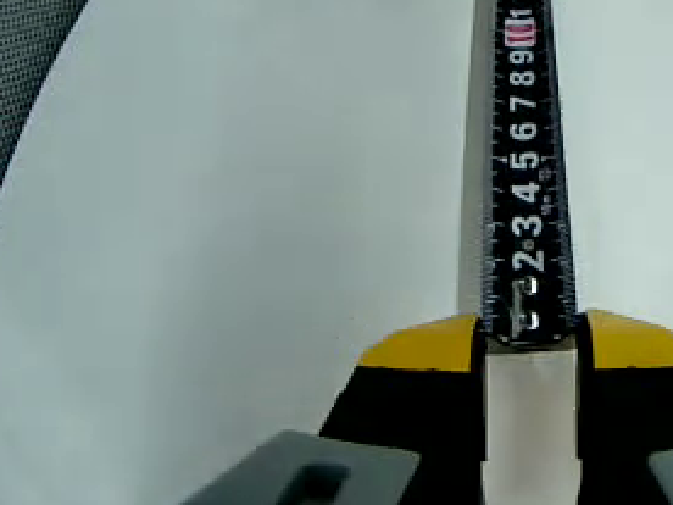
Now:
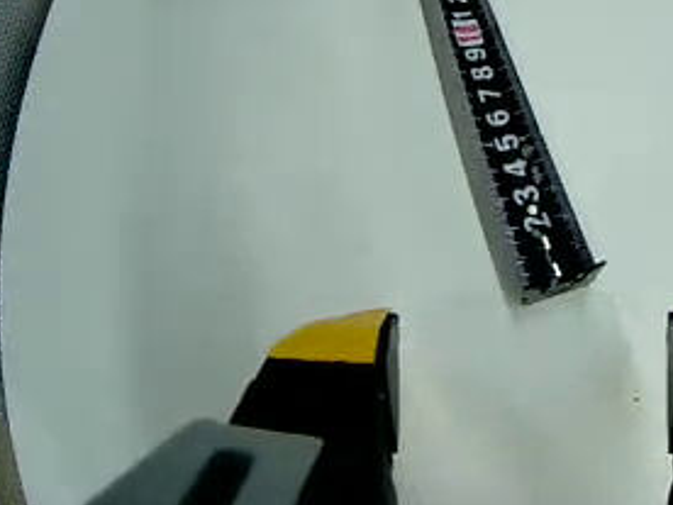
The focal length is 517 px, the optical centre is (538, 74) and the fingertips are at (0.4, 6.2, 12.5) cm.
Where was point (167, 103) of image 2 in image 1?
[202, 76]
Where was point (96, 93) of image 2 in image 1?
[141, 45]
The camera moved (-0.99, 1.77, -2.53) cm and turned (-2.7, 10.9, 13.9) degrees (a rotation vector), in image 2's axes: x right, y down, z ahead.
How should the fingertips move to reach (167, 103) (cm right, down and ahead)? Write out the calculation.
Match in image 1: (202, 76)
Lens distortion: too large to triangulate
Depth ≈ 17.7 cm
Right of the camera ≈ -15.6 cm
Down from the camera ≈ 1.2 cm
From the fingertips = (right, down, depth) − fingertips = (-15.6, 1.2, 17.7) − (0.4, 6.2, 12.5) = (-16.0, -5.0, 5.2) cm
Between the fingers? no
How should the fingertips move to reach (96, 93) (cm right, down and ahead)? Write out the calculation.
Match in image 1: (141, 45)
Lens distortion: too large to triangulate
Depth ≈ 17.5 cm
Right of the camera ≈ -20.5 cm
Down from the camera ≈ 0.9 cm
From the fingertips = (right, down, depth) − fingertips = (-20.5, 0.9, 17.5) − (0.4, 6.2, 12.5) = (-20.9, -5.3, 5.0) cm
Between the fingers? no
